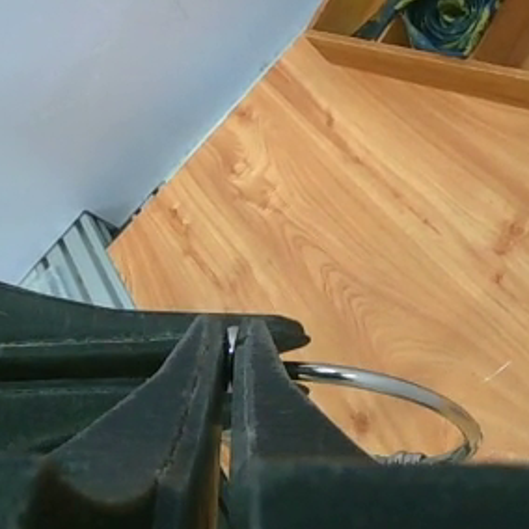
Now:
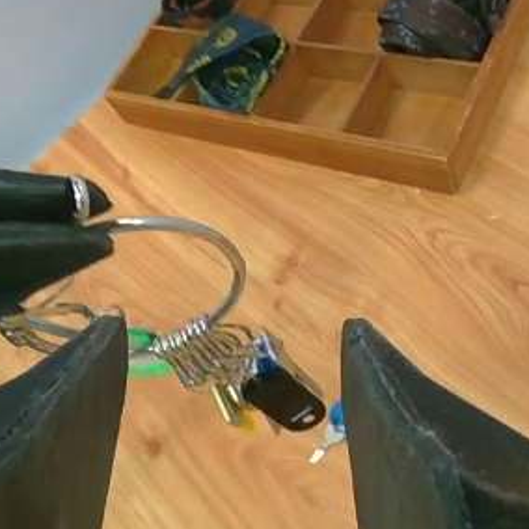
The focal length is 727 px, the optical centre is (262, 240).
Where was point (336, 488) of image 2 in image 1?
out of view
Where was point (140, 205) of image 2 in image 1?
[345, 157]
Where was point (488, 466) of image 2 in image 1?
on the gripper
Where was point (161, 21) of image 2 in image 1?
out of view
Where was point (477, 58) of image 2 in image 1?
out of view
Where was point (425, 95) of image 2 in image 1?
out of view
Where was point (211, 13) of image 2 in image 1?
out of view
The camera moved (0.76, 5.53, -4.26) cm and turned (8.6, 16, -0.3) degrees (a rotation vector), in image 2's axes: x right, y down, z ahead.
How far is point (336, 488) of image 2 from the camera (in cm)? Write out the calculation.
In image 1: out of view, so can't triangulate
Estimated depth ≈ 47.5 cm
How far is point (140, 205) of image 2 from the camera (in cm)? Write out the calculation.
In image 1: (345, 157)
Lens distortion: small
Corrected for the turn = (345, 157) rotated by (-8.6, -16, 0.3) degrees = (140, 267)
Disparity in y = 267 - 205 = 62 px
Pixels from centre = 267 - 240 = 27 px
Depth = (focal length * move down - pixels from centre * move ahead) / disparity = (727 * 5.53 - 27 * (-4.26)) / 62 = (4020.31 - (-115.02)) / 62 = 4135.33 / 62 = 66.7 cm
